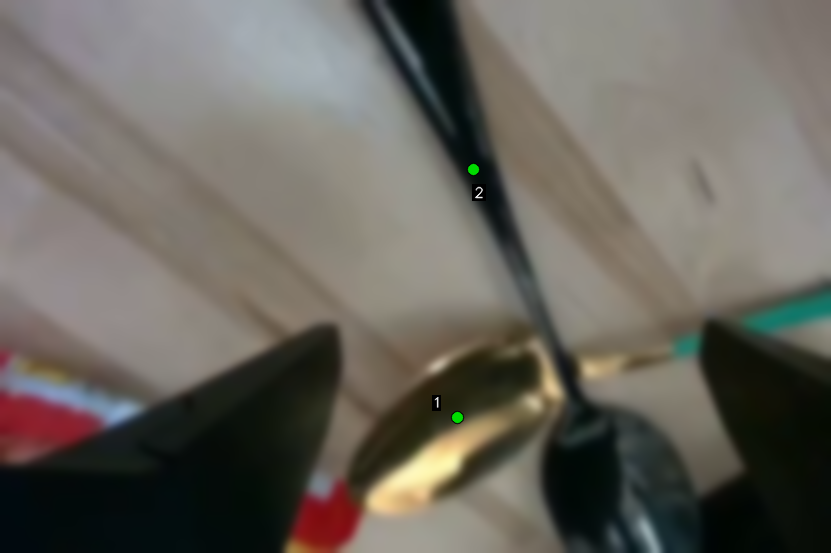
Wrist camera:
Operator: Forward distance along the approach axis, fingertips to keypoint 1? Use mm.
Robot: 15 mm.
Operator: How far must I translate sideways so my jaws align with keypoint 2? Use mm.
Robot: 13 mm to the left.
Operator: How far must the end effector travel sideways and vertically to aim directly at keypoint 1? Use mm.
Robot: 18 mm to the left, 28 mm down.
